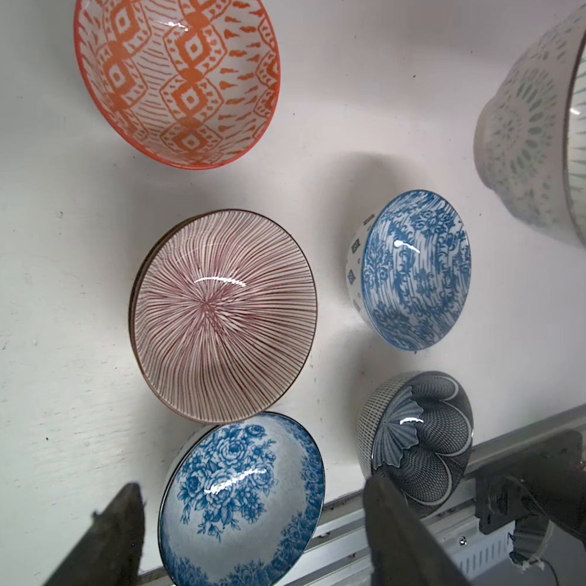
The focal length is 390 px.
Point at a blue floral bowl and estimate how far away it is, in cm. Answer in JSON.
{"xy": [240, 508], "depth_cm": 29.9}
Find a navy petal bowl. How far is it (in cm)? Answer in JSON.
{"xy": [415, 434], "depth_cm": 36.8}
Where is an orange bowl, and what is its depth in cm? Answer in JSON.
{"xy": [176, 49], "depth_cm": 26.0}
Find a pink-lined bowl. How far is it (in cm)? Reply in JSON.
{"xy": [225, 314], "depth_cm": 27.0}
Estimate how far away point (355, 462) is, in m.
0.36
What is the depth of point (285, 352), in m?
0.26
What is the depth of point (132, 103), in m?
0.25
